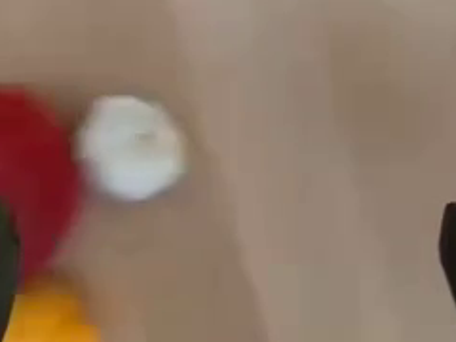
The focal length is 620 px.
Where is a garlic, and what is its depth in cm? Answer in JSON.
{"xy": [132, 149], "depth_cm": 20.0}
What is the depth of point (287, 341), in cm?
22.7
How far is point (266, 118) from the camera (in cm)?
21.6
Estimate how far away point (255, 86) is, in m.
0.215
